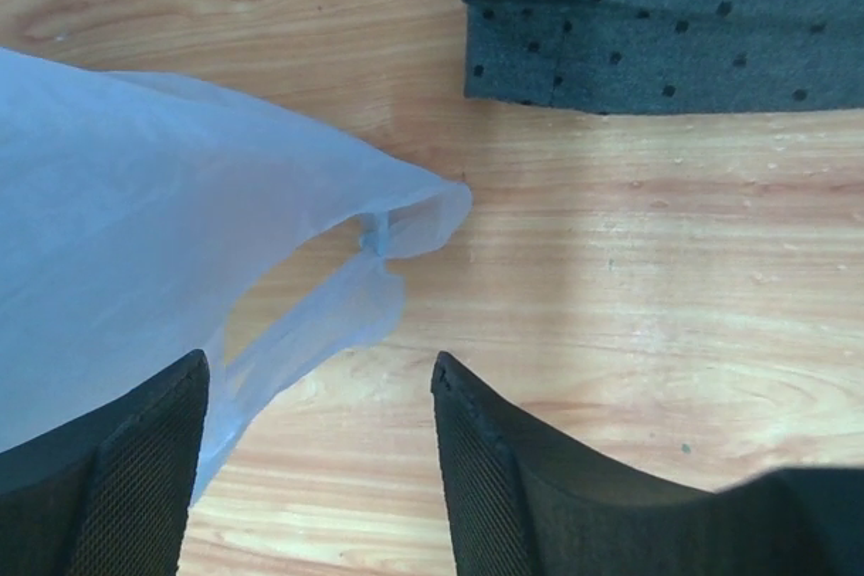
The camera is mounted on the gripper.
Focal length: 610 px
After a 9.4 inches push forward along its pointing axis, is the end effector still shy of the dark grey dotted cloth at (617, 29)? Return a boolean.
false
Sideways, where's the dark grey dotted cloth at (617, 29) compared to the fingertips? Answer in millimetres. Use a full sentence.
The side offset from the fingertips to the dark grey dotted cloth at (617, 29) works out to 105 millimetres to the right.
